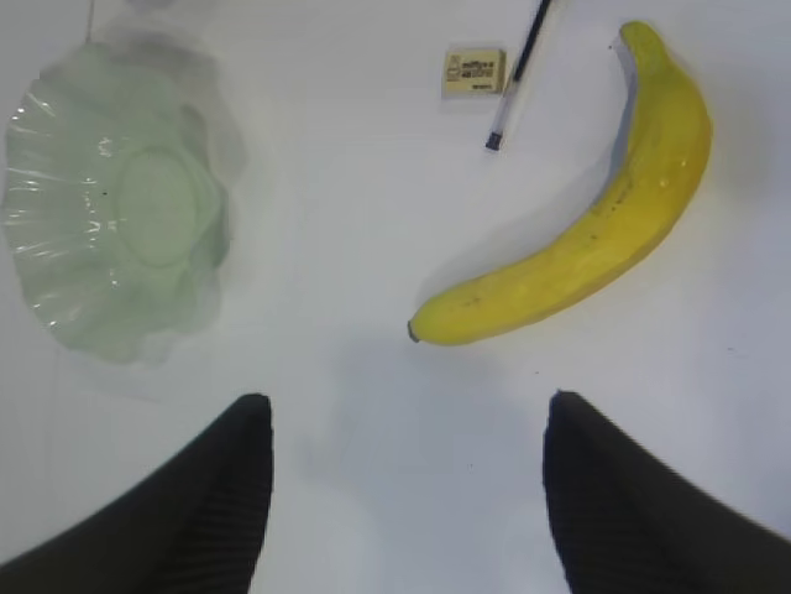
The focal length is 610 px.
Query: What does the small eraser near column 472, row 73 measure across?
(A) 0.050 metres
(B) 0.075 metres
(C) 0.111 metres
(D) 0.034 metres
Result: D
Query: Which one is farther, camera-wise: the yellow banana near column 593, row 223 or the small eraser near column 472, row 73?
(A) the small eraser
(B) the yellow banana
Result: A
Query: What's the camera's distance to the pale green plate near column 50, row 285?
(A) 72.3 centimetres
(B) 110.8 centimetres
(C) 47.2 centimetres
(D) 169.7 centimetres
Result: C
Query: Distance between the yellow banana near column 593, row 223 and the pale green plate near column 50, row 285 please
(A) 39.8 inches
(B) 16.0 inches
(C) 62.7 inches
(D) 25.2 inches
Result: B
